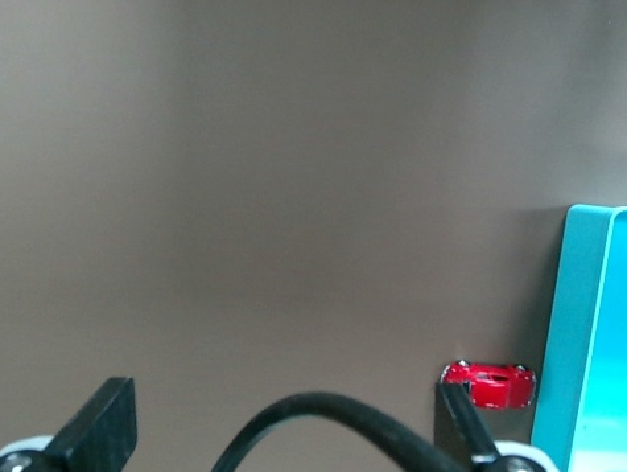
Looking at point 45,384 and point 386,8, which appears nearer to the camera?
point 386,8

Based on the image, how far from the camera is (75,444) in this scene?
119 millimetres

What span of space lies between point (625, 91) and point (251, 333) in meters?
0.451

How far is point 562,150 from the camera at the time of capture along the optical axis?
1.655 ft

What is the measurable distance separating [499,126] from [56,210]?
1.479 ft

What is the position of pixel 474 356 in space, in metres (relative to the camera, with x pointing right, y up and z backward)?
(0.170, -0.126, -0.543)

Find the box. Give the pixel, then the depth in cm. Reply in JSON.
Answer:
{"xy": [585, 336], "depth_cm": 46.3}

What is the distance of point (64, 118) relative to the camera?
49.6 cm

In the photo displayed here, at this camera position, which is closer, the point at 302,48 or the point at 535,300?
the point at 302,48

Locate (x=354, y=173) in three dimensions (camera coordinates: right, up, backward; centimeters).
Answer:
(4.1, 6.2, -50.6)

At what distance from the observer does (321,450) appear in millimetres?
552

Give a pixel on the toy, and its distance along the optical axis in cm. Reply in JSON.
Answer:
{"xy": [491, 386], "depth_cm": 53.5}

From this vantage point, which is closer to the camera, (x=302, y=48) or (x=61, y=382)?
(x=302, y=48)

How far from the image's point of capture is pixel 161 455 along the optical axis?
560 millimetres

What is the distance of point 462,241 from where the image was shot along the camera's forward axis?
0.520 meters

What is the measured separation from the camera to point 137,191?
1.668 ft

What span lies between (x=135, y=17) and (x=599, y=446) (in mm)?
667

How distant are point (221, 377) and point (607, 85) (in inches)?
19.44

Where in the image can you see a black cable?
[333,417]

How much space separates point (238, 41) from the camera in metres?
0.484
